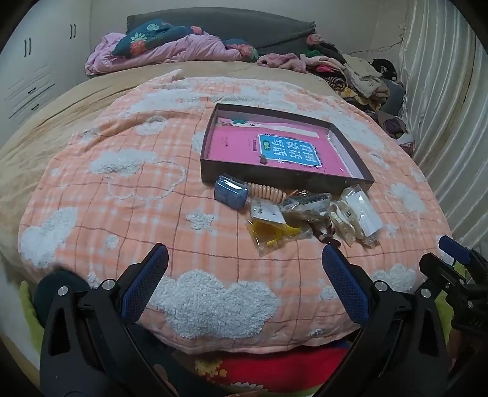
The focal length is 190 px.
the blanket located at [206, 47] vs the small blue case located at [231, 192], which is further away the blanket
